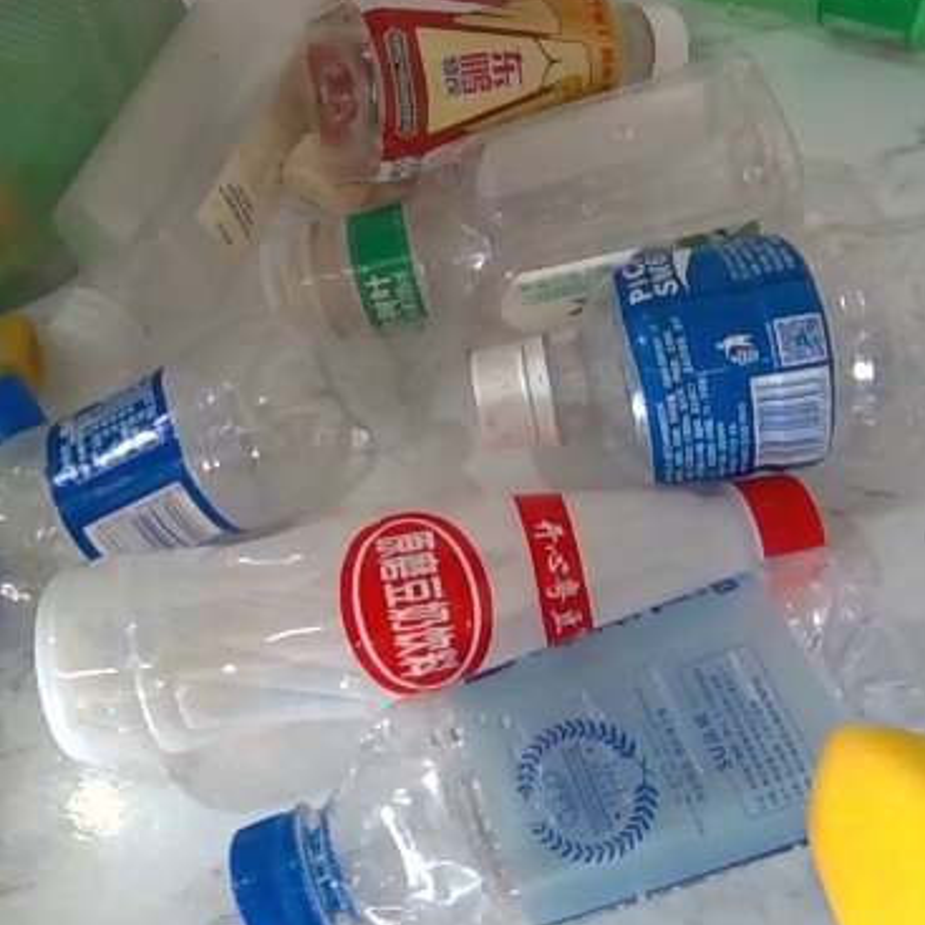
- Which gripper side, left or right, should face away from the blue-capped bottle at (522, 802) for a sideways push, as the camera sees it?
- left
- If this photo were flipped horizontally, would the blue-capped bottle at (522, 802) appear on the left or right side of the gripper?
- left
